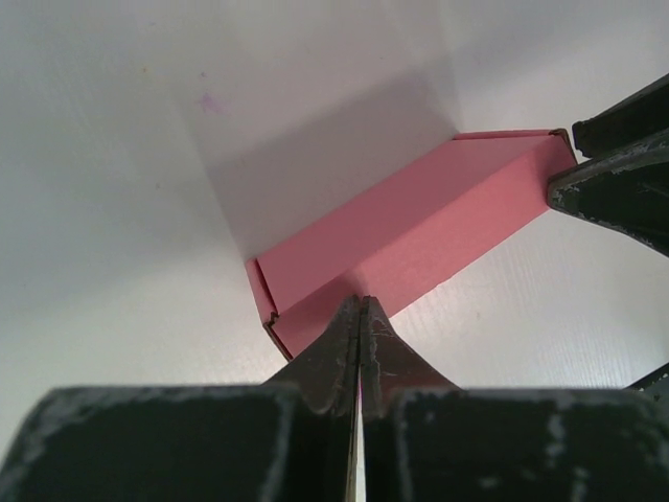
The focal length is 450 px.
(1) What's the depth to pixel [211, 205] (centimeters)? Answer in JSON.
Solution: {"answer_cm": 21.2}
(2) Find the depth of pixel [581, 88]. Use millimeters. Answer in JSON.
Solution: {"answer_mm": 245}
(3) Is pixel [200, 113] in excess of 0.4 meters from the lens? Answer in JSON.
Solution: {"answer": false}
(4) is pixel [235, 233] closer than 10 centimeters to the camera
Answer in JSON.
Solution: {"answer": false}
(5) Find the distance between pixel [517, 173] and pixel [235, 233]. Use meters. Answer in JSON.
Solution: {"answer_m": 0.129}
